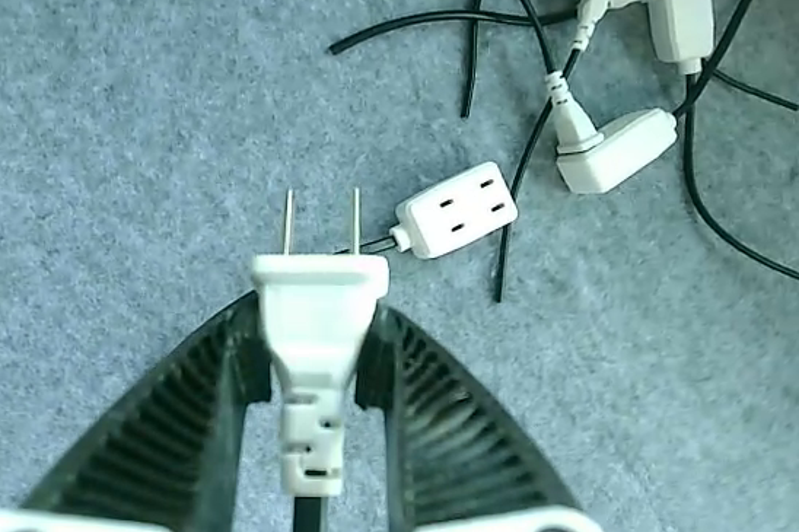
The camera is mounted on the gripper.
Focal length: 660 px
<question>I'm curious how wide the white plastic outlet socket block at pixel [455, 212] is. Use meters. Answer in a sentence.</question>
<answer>The true width of the white plastic outlet socket block at pixel [455, 212] is 0.030 meters.</answer>
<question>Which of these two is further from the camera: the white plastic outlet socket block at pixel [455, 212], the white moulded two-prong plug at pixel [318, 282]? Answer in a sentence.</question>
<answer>Of the white plastic outlet socket block at pixel [455, 212] and the white moulded two-prong plug at pixel [318, 282], the camera is farther from the white plastic outlet socket block.</answer>
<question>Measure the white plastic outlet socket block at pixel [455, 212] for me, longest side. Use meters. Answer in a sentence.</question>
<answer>Judging from the image, the white plastic outlet socket block at pixel [455, 212] is about 0.056 meters long.</answer>
